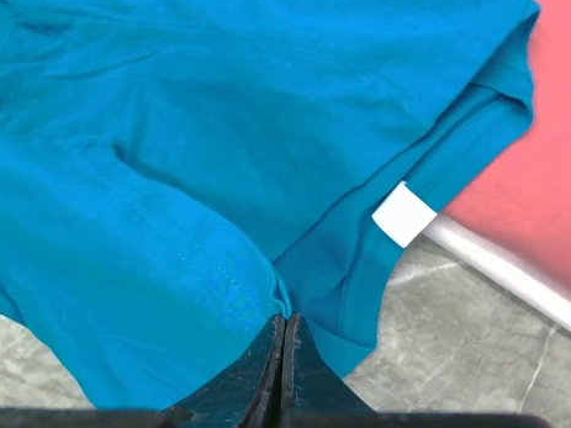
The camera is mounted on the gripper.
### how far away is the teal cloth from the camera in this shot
The teal cloth sits about 260 mm away.

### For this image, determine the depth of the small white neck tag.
It's about 238 mm away.

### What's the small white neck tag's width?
24 mm or so.

